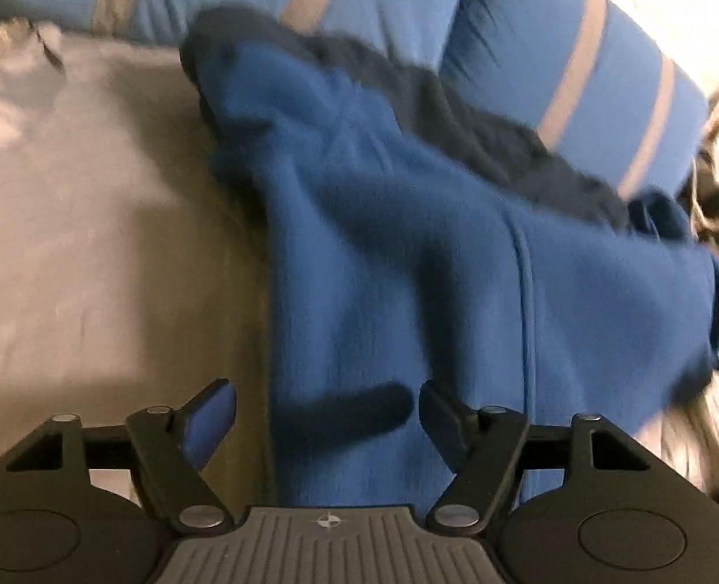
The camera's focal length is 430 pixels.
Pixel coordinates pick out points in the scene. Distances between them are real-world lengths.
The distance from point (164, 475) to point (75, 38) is 46.8 cm.
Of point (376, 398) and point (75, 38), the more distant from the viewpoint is point (75, 38).
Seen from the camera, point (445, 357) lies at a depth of 14.5 cm.
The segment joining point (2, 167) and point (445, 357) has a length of 28.9 cm.
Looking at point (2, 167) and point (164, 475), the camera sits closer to point (164, 475).
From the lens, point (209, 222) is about 25.0 cm away.
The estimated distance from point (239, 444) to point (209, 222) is 14.1 cm.
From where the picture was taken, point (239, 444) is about 17.1 cm away.
